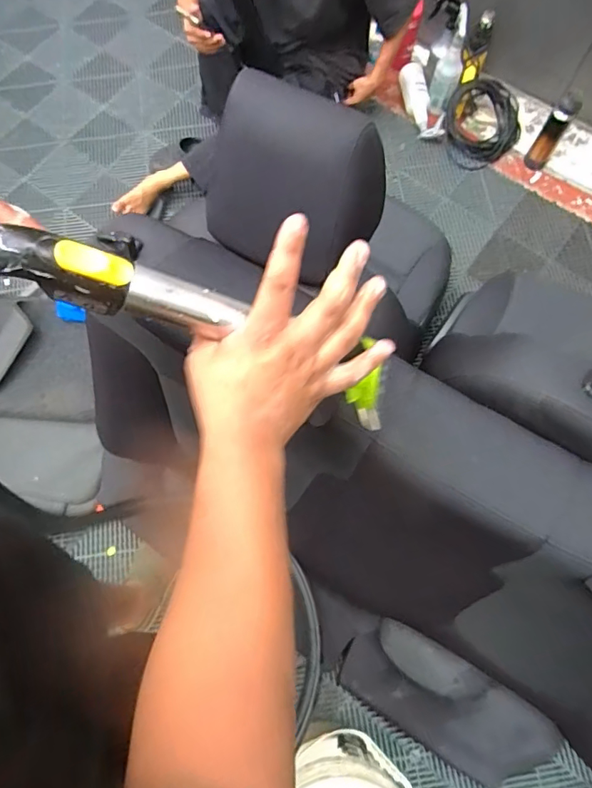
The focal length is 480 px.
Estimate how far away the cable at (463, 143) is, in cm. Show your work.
Opposite edges: (482, 76), (482, 167)
Physical size ≈ 30.5 cm
Size in pixels = 167 - 76 = 91 px
Depth = focal length × physical size / size in pixels = 480 × 30.5 / 91 = 160.9 cm
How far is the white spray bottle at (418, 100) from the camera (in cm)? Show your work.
Opposite edges: (404, 65), (435, 140)
Physical size ≈ 27.2 cm
Size in pixels = √((435 - 404)² + (140 - 65)²) = 81 px
Depth = focal length × physical size / size in pixels = 480 × 27.2 / 81 = 161.2 cm
